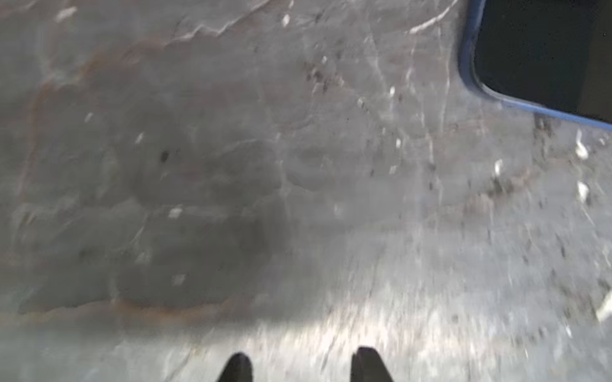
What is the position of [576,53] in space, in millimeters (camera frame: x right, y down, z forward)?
(82, -39, 126)

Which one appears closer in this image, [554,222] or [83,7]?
[83,7]

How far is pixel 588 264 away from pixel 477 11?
0.283 ft

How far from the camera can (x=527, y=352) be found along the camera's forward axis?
0.484 ft

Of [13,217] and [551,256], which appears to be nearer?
[13,217]

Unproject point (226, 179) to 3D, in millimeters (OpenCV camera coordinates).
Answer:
(-23, -4, 125)

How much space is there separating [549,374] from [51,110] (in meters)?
0.173

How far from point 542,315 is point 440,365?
0.037m

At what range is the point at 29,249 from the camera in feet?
0.401

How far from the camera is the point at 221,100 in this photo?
121 mm

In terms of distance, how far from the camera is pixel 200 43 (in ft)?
0.384

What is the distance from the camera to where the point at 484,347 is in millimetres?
145

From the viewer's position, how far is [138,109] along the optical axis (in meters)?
0.119

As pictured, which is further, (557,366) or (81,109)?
(557,366)

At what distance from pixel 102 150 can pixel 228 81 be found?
0.130 feet

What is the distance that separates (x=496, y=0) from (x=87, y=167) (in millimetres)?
125

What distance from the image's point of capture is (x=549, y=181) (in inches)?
5.42

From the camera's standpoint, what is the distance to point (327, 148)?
12.7 centimetres

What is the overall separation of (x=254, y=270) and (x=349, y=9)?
7.7cm

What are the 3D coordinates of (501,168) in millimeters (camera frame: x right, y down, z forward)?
(61, -8, 135)

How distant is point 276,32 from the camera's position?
11.9cm
